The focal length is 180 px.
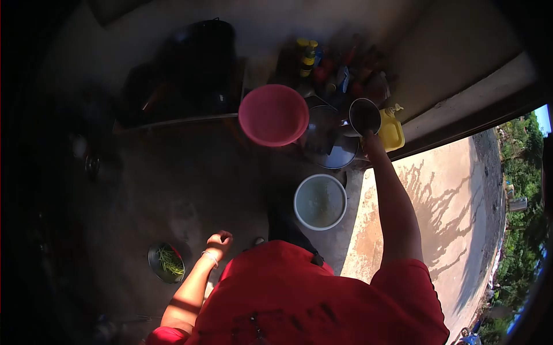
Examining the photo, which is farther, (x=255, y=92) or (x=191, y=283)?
(x=255, y=92)

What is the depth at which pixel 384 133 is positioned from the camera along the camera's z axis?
0.633 meters

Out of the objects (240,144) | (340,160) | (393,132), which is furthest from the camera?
(240,144)

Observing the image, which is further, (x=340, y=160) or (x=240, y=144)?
(x=240, y=144)

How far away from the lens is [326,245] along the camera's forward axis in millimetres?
1358

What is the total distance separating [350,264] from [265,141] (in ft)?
4.320

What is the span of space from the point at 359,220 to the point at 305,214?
0.661 meters

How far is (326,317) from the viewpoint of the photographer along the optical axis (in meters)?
0.163

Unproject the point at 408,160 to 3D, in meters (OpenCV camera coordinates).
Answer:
(1.421, -0.189, 1.703)

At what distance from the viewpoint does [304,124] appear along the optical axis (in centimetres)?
70.0

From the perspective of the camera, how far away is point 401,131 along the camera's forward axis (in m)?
0.579

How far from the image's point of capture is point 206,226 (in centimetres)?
131.6

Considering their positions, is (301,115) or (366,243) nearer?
(301,115)

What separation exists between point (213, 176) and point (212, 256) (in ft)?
3.612

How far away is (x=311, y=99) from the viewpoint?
78.6 cm

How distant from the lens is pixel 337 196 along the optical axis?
1.082 metres

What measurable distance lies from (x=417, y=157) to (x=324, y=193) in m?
1.565

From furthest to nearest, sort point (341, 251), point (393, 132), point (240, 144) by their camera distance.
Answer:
1. point (240, 144)
2. point (341, 251)
3. point (393, 132)

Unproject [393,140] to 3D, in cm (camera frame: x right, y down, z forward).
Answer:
(43.7, -14.8, 61.6)

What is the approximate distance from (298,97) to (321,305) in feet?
2.265

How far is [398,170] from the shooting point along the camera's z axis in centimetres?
169.4

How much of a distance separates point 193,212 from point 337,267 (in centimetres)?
127.5

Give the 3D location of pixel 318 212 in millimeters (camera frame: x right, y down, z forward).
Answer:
(199, 221, 1072)
